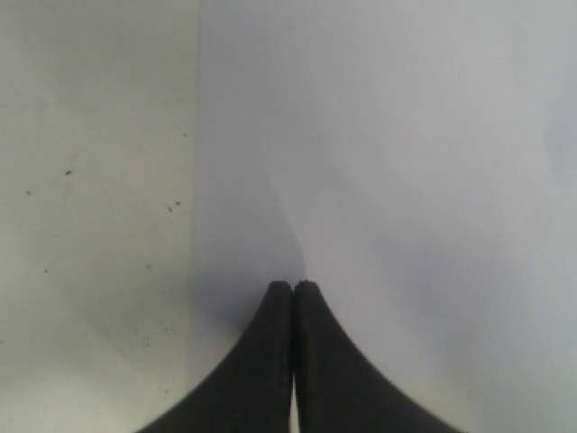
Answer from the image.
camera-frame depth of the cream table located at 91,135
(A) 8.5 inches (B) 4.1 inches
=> (B)
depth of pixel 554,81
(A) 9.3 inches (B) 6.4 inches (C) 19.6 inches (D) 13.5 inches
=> (B)
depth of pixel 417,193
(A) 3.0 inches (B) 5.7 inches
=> (B)
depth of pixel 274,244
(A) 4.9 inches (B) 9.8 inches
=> (A)
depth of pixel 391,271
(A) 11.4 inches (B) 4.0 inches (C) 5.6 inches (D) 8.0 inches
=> (C)
